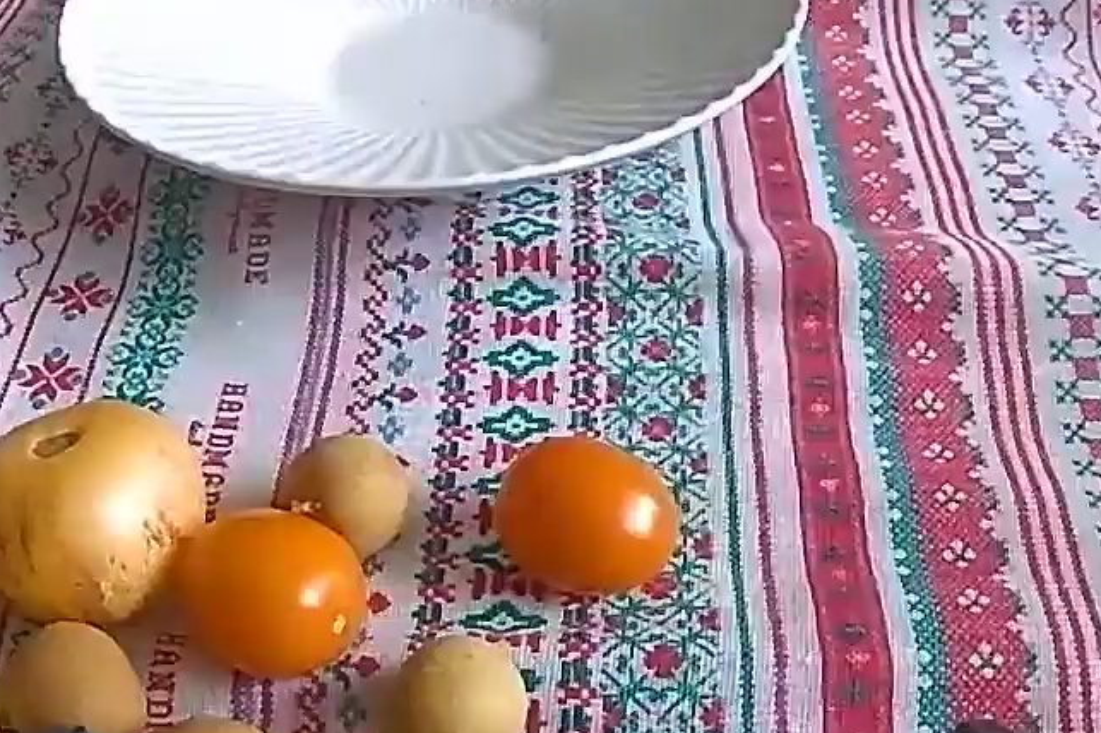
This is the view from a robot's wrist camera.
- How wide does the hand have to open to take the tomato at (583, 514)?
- Roughly 1.4 in.
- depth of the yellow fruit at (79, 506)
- Roughly 8.9 in.
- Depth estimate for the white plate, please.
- Roughly 15.2 in.
